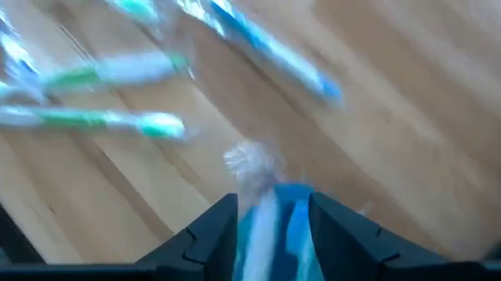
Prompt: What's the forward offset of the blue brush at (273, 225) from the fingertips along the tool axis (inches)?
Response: 2.6 in from the fingertips.

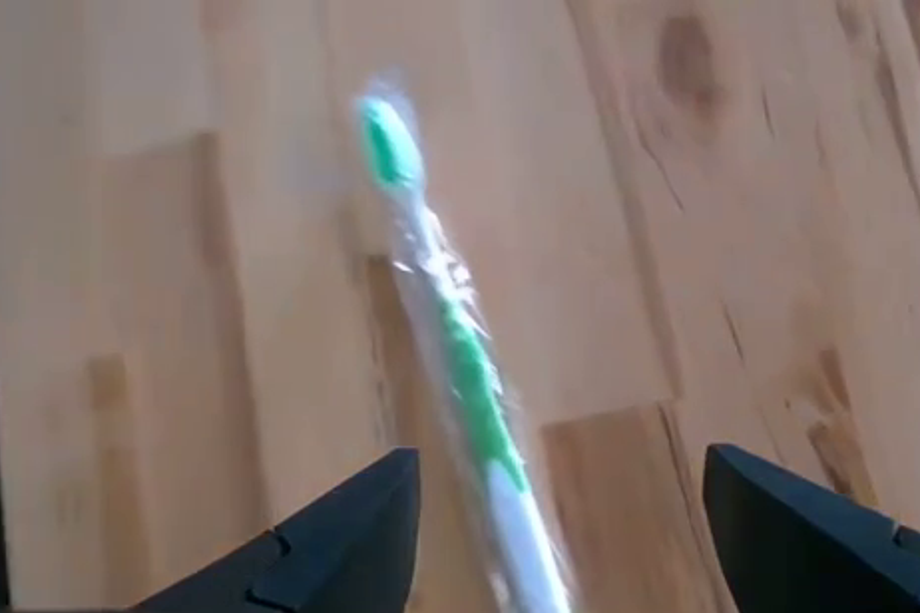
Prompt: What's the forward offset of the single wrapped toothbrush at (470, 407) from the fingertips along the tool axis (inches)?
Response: 3.3 in from the fingertips.

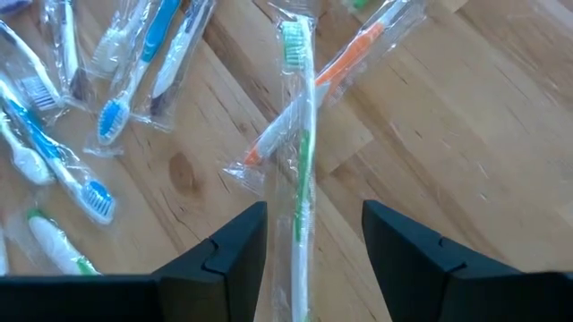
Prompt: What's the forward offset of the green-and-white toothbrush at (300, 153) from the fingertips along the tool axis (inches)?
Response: 2.6 in from the fingertips.

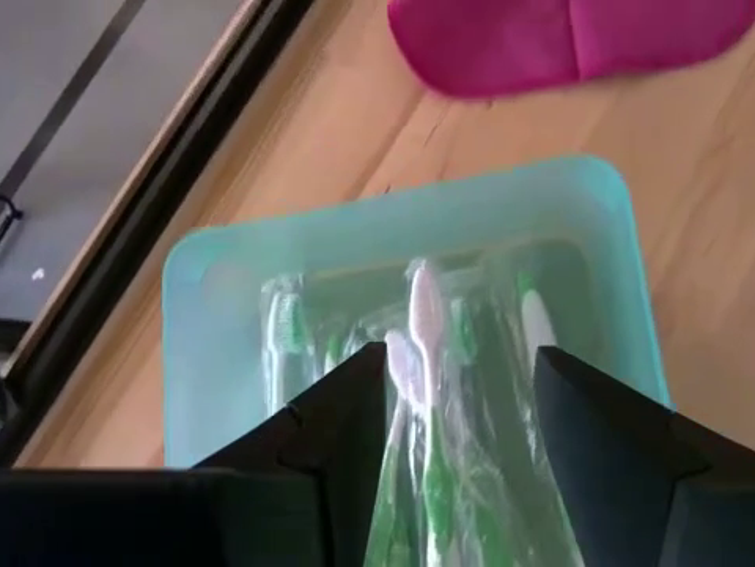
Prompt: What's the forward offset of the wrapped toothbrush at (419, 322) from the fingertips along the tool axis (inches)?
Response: 3.6 in from the fingertips.

